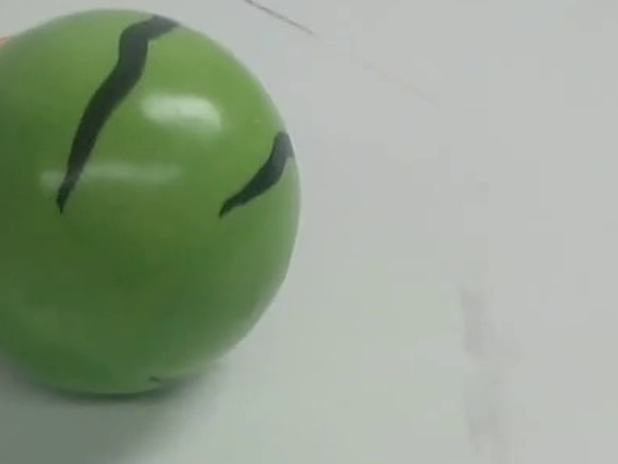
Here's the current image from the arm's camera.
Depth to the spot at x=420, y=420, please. Its depth is about 300 mm.
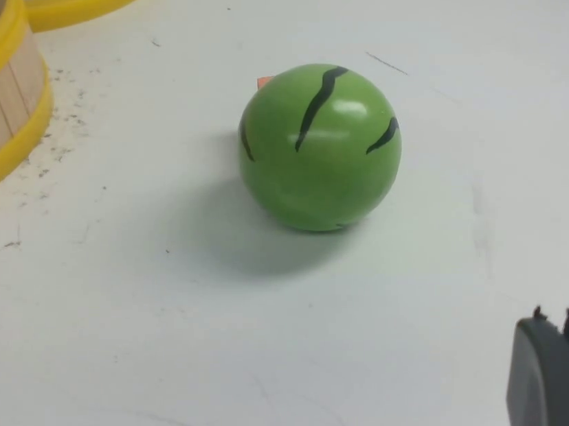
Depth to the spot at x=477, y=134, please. Its depth is about 353 mm.
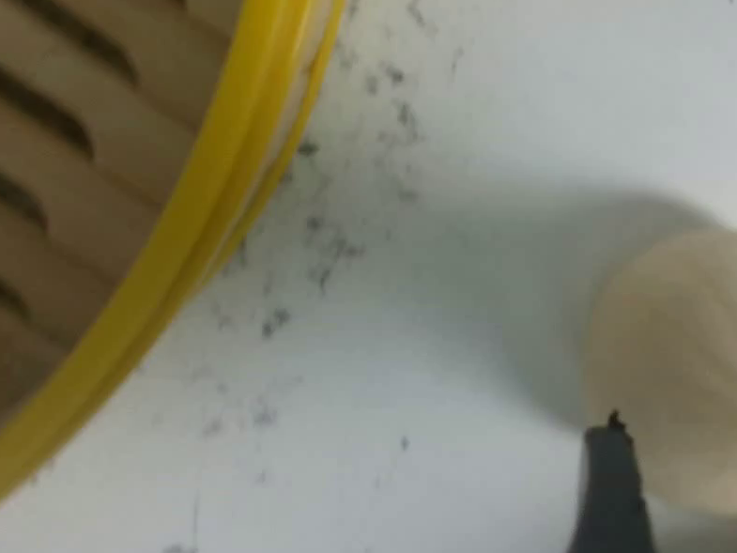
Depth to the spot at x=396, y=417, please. Its depth is about 190 mm.
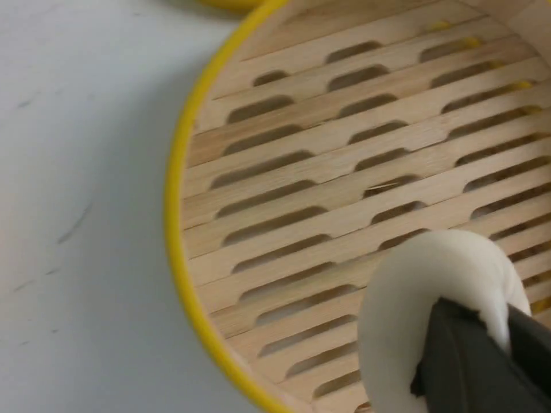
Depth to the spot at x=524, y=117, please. Its depth is about 270 mm.
